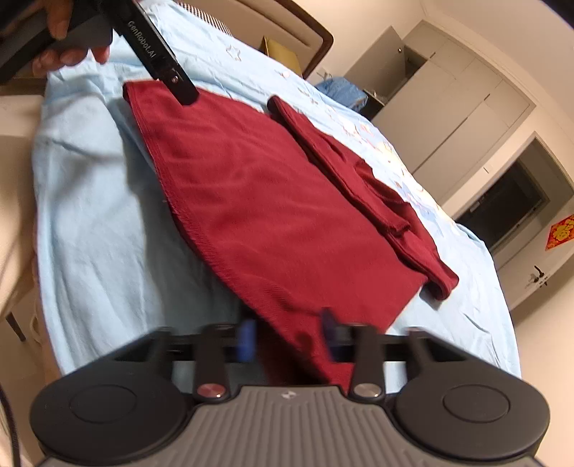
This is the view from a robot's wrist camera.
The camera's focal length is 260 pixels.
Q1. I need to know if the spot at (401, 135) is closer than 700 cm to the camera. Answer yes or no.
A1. yes

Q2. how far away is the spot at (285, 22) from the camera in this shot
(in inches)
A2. Estimated at 59.3 in.

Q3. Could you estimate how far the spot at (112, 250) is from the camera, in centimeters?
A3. That's 14.4 cm.

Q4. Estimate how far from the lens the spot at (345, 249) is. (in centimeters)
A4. It's 27.7 cm away.

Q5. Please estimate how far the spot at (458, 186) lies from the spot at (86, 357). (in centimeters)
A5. approx 313.3 cm

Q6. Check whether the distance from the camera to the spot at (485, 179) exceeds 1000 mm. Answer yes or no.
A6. yes

